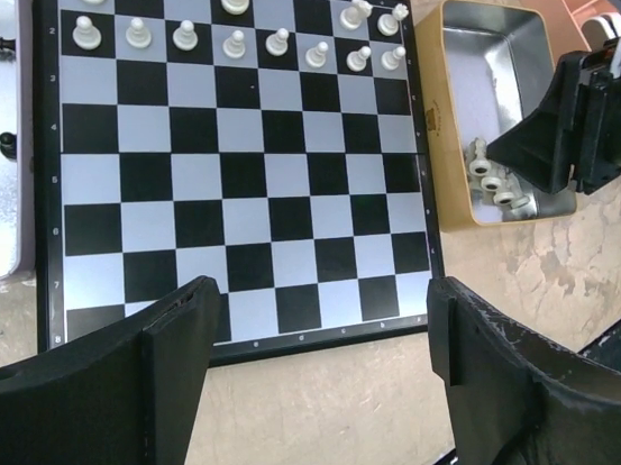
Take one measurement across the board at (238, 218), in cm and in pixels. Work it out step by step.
Real span ≈ 24.3 cm
Edges: (236, 16), (240, 359)
Span in pixels = sqrt((240 - 236)^2 + (359 - 16)^2) = 343 px
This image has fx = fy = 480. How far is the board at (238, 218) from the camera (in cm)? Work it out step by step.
Depth = focal length * real span / span in pixels = 480 * 24.3 / 343 = 34.0 cm
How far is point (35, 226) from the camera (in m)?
0.284
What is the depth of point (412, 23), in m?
0.417
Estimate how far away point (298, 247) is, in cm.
34.4
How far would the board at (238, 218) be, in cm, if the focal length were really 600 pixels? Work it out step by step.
Depth = focal length * real span / span in pixels = 600 * 24.3 / 343 = 42.5 cm
